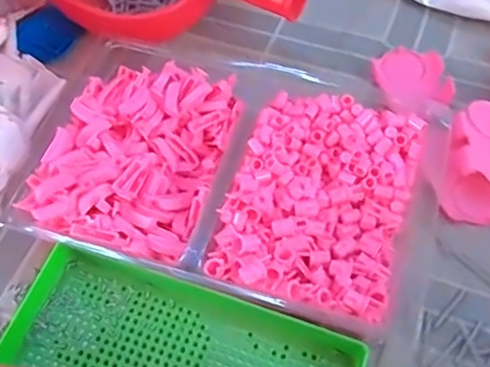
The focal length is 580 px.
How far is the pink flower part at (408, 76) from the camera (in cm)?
56.0
